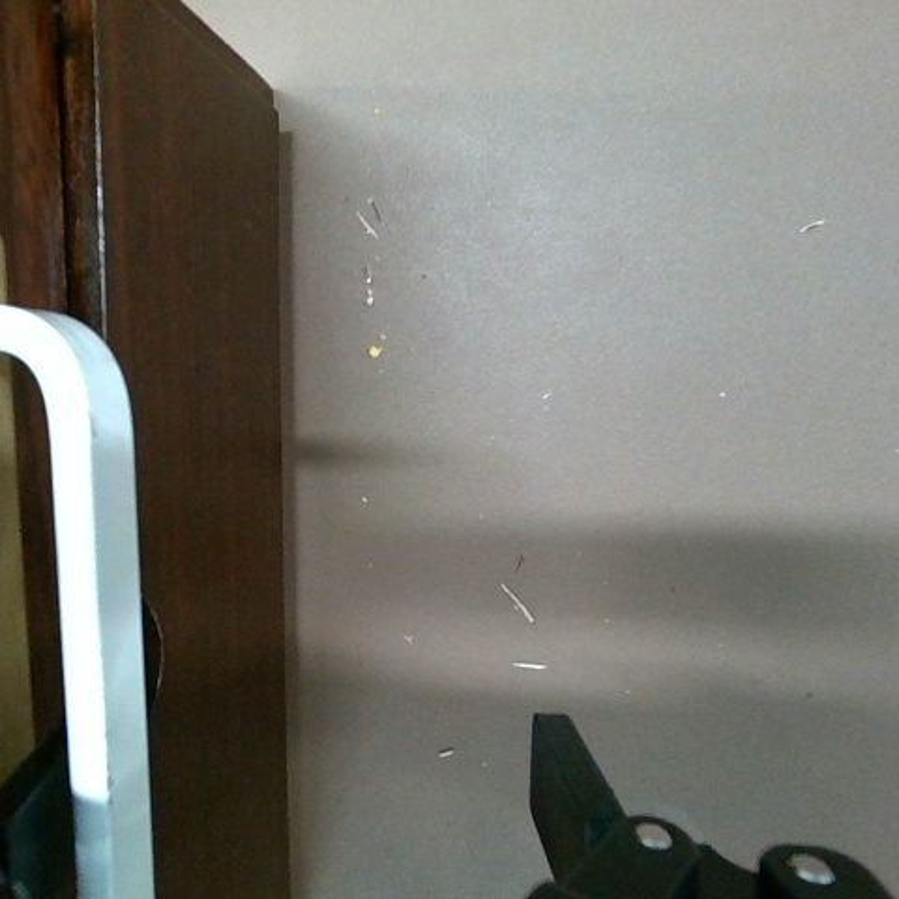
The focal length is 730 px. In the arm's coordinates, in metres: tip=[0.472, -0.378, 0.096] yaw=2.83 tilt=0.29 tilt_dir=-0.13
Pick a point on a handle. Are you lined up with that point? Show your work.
Handle: at (90, 435)
Where the gripper would land: (417, 590)
Error right in the picture ~ -0.019 m
Error up in the picture ~ 0.073 m
Picture right, in the arm's axes = (cos(yaw), sin(yaw)) = (cos(2.83), sin(2.83)) = (-0.952, 0.307)
Picture up, in the arm's axes = (-sin(yaw), cos(yaw)) = (-0.307, -0.952)
Move = error right * picture right + error up * picture up = -0.019 * (-0.952, 0.307) + 0.073 * (-0.307, -0.952) = (-0.004, -0.075) m
New position = tip + move = (0.472, -0.378) + (-0.004, -0.075) = (0.468, -0.453) m
Length of the move = sqrt((-0.004)**2 + (-0.075)**2) = 0.075 m
Lined up (within 0.02 m)? 0.075 >= 0.02, so no
